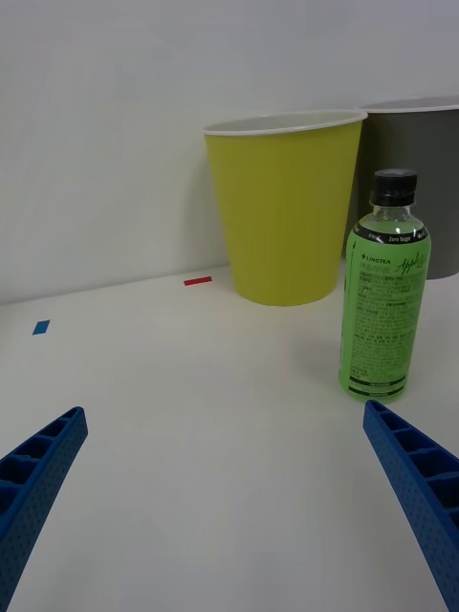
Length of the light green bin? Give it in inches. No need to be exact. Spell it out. Eleven inches
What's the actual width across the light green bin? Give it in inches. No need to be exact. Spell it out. Seven inches
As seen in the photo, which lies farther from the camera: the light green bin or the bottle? The light green bin
